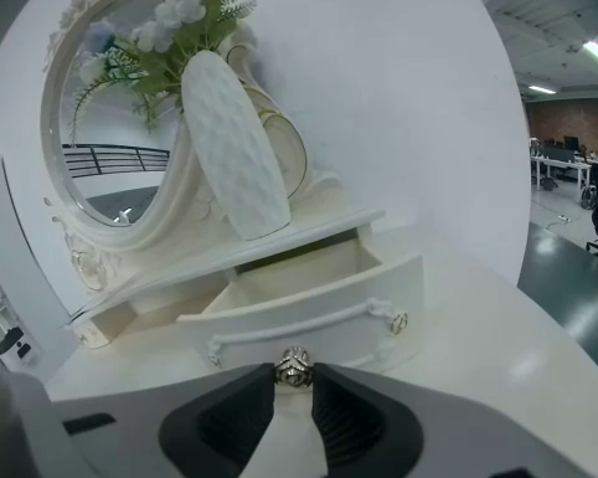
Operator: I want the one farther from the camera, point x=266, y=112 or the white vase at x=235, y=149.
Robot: Point x=266, y=112
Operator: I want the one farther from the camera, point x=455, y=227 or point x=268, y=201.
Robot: Point x=455, y=227
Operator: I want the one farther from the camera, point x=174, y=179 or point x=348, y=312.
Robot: Point x=174, y=179
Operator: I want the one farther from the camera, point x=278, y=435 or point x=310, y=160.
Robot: Point x=310, y=160
